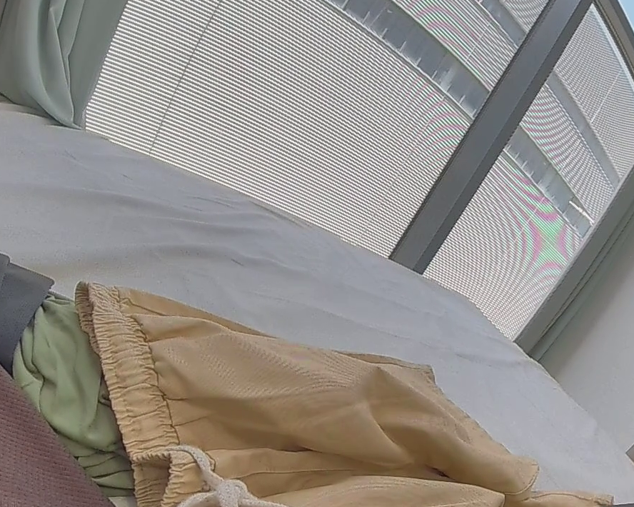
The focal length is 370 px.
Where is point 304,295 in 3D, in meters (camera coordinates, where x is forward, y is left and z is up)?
(0.577, 0.020, -0.065)

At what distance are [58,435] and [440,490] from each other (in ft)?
0.819

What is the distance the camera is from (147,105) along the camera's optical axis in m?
1.033

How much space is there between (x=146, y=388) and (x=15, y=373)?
0.073 metres

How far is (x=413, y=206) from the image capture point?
153.8cm

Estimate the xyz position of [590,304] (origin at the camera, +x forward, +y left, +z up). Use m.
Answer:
(1.776, -1.542, -0.218)

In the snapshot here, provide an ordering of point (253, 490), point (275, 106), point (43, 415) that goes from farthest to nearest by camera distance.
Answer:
point (275, 106) > point (253, 490) > point (43, 415)

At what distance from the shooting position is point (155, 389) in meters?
0.185

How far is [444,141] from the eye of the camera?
57.08 inches

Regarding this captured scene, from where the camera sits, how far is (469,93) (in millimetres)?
1400

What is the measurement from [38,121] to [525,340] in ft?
7.494

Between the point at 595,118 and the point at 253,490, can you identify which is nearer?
the point at 253,490

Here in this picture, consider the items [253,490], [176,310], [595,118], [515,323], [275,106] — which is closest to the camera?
[253,490]

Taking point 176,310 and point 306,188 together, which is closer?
point 176,310

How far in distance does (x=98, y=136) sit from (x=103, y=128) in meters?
0.128

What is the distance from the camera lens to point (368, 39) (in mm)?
1193

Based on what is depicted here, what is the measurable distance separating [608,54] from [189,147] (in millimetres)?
1905

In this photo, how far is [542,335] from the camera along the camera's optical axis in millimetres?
1860

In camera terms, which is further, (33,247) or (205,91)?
(205,91)

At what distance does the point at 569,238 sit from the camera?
5.794 feet

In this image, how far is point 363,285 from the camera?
822 millimetres

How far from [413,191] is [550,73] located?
751mm

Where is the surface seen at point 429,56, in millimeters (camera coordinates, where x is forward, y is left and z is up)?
(1290, -396, 739)
